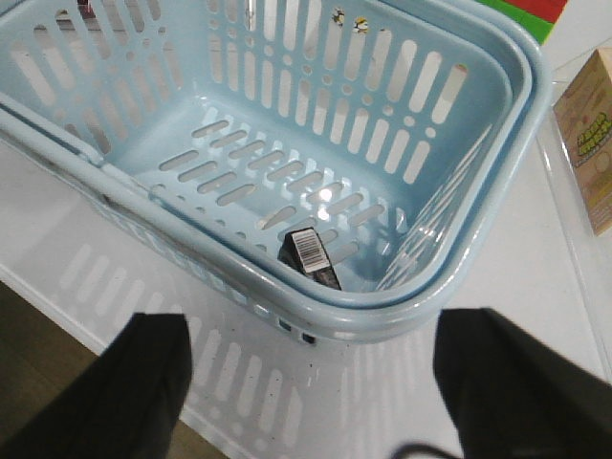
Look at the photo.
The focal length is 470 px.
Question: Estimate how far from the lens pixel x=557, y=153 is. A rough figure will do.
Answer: About 48 centimeters.

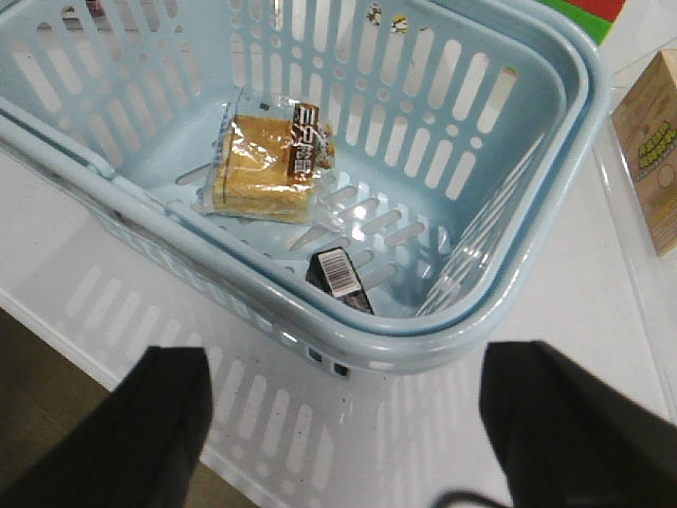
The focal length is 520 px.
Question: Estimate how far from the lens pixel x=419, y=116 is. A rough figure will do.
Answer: About 38 centimeters.

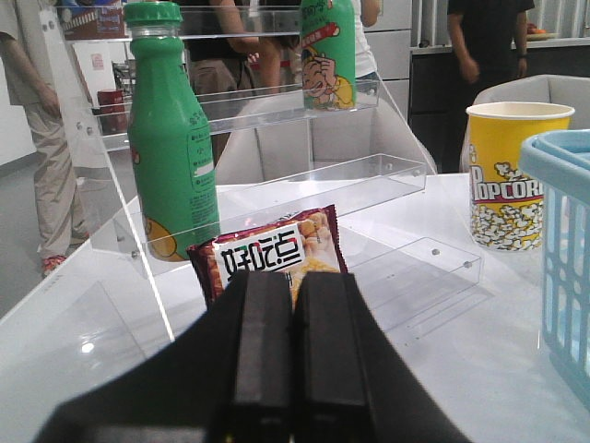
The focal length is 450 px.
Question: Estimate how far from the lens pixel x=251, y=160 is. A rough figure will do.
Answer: About 111 centimeters.

